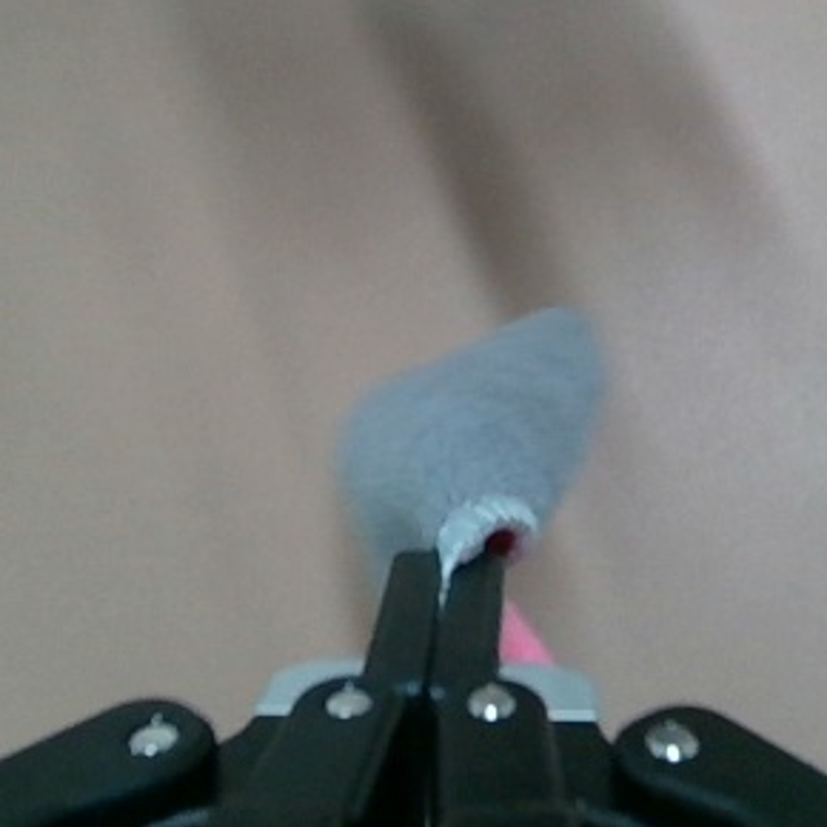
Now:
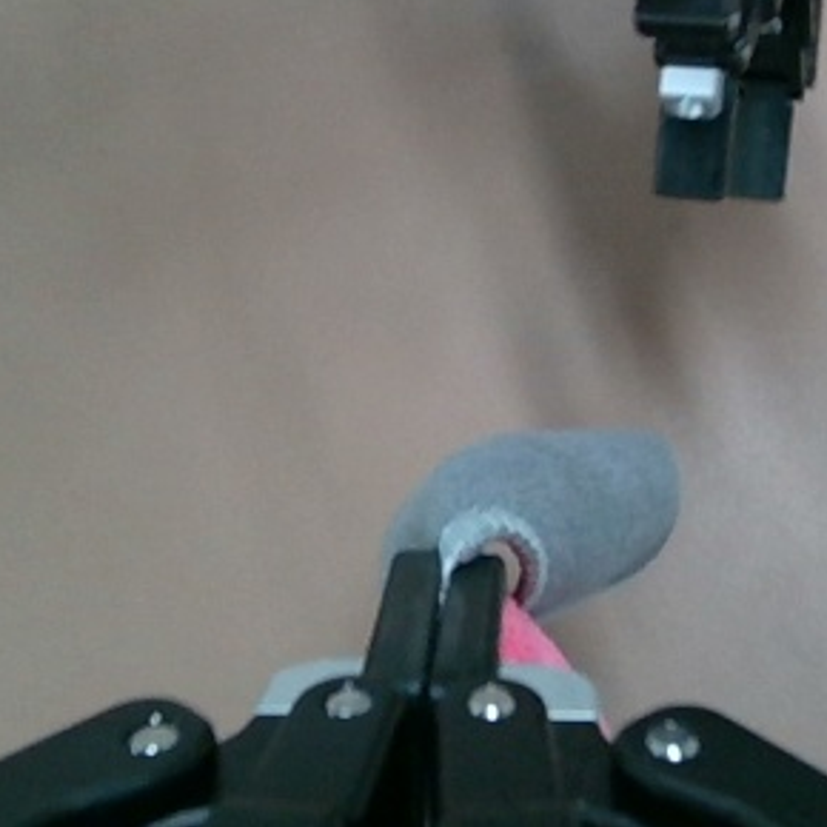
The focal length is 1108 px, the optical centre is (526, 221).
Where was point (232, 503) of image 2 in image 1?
[126, 346]
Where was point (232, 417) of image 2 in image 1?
[125, 265]
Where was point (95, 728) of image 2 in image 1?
on the gripper
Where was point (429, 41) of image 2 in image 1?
out of view
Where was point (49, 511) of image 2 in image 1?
out of view
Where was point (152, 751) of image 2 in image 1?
on the gripper
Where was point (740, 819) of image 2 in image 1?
on the gripper
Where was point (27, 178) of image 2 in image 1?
out of view
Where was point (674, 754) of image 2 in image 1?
on the gripper
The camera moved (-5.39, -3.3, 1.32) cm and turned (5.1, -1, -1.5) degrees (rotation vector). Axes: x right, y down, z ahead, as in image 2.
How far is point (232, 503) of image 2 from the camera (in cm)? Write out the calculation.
Same point in image 1: (126, 346)
Lens distortion: small
With the camera's turn undone = (126, 346) rotated by (-5.1, 1, 1.5) degrees = (138, 436)
Shift in x = 138 - 232 = -94 px
Pixels from centre = 138 - 526 = -388 px
Depth = (focal length · move right - pixels from centre · move ahead) / shift = (1108 · (-5.39) - (-388) · 1.32) / (-94) = (-5972.12 - (-512.16)) / (-94) = -5459.96 / (-94) = 58.1 cm
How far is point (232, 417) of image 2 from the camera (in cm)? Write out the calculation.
Same point in image 1: (125, 265)
Lens distortion: small
With the camera's turn undone = (125, 265) rotated by (-5.1, 1, 1.5) degrees = (142, 353)
Shift in x = 142 - 232 = -90 px
Pixels from centre = 142 - 526 = -384 px
Depth = (focal length · move right - pixels from centre · move ahead) / shift = (1108 · (-5.39) - (-384) · 1.32) / (-90) = (-5972.12 - (-506.88)) / (-90) = -5465.24 / (-90) = 60.7 cm
